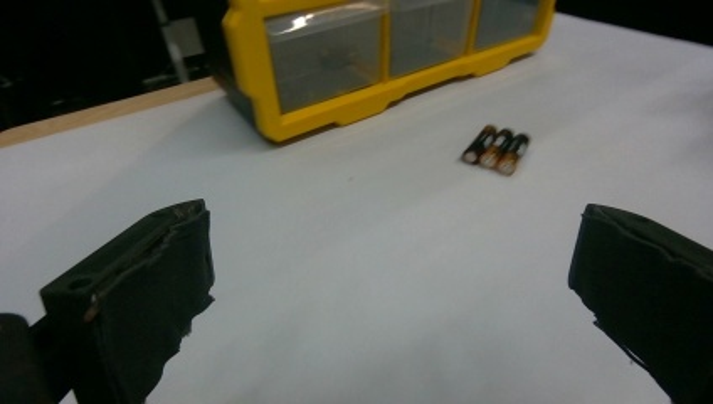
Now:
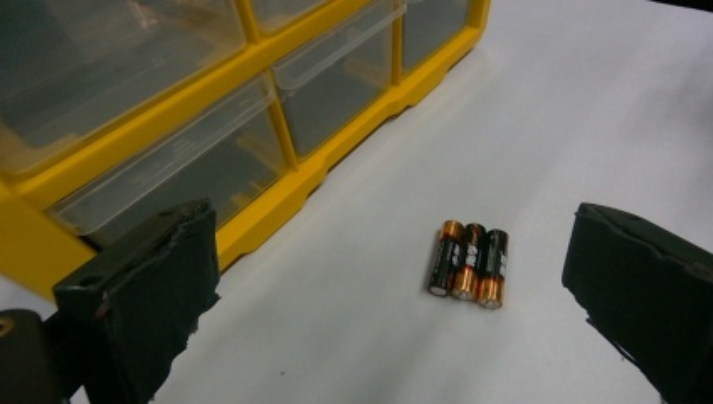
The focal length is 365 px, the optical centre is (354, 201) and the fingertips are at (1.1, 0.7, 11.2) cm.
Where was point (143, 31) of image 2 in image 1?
out of view
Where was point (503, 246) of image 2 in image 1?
[524, 142]
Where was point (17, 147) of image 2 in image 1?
out of view
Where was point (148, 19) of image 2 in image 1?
out of view
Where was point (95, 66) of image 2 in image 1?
out of view
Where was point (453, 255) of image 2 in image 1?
[485, 139]
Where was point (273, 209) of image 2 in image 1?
[362, 99]
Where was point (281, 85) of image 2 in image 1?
[393, 5]
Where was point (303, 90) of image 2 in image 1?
[407, 17]
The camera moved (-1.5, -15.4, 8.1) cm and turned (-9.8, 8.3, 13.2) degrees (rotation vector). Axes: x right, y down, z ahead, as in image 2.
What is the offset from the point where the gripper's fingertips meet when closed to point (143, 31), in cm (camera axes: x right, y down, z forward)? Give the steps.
Match in image 1: out of view, so can't triangulate
Depth ≈ 14.2 cm
Right of the camera = (x - centre x) × depth / focal length = (143 - 354) × 14.2 / 365 = -8.2 cm
Down from the camera = (y - centre y) × depth / focal length = (31 - 201) × 14.2 / 365 = -6.6 cm
Offset = (right, down, depth) - fingertips = (-8.2, -6.6, 14.2) - (1.1, 0.7, 11.2) = (-9.3, -7.3, 3.0) cm
If I closed now, would that point be between the fingertips? no
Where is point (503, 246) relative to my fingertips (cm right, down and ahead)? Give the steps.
Match in image 1: (524, 142)
Lens distortion: small
Corrected for the turn = (524, 142) rotated by (9.8, -8.3, -13.2) degrees = (446, 49)
Parallax in y = 49 - 246 = -197 px
Pixels from centre = 49 - 201 = -152 px
Depth = (focal length × move down - pixels from centre × move ahead) / parallax = (365 × (-15.4) - (-152) × 8.1) / (-197) = (-5621 - (-1231.2)) / (-197) = -4389.8 / (-197) = 22.3 cm
Right of the camera = (x - centre x) × depth / focal length = (503 - 354) × 22.3 / 365 = 9.1 cm
Down from the camera = (y - centre y) × depth / focal length = (246 - 201) × 22.3 / 365 = 2.7 cm
Offset = (right, down, depth) - fingertips = (9.1, 2.7, 22.3) - (1.1, 0.7, 11.2) = (8.0, 2.0, 11.1) cm
If I closed now, would that point be between the fingertips? no
